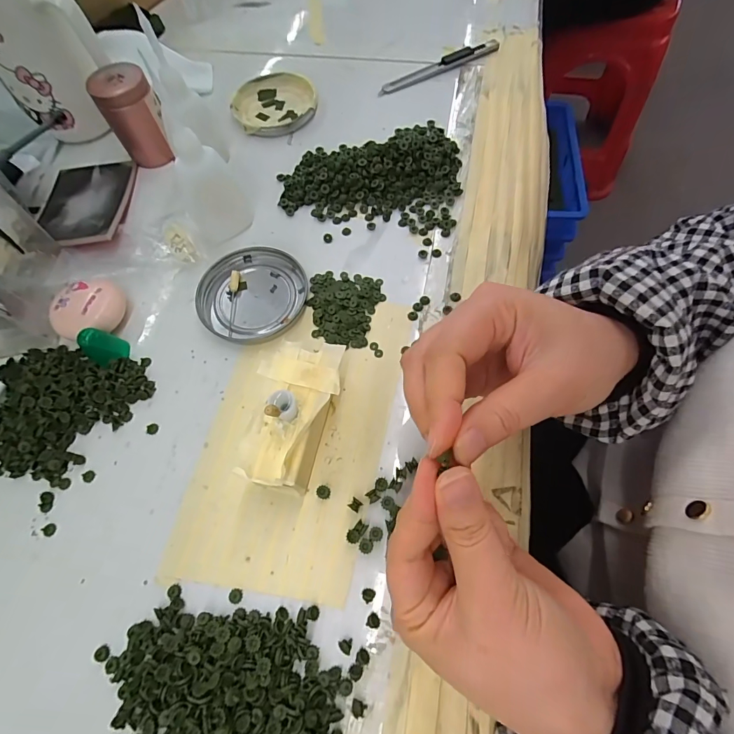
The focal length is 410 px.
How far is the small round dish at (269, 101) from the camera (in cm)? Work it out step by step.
Endpoints: (230, 104), (317, 104)
True size ≈ 8.3 cm
Size in pixels = 317 − 230 = 87 px
Depth = focal length × true size ÷ size in pixels = 410 × 8.3 ÷ 87 = 39.1 cm
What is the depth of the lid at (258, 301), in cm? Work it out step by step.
Endpoints: (195, 293), (308, 293)
True size ≈ 8.3 cm
Size in pixels = 308 − 195 = 113 px
Depth = focal length × true size ÷ size in pixels = 410 × 8.3 ÷ 113 = 30.1 cm
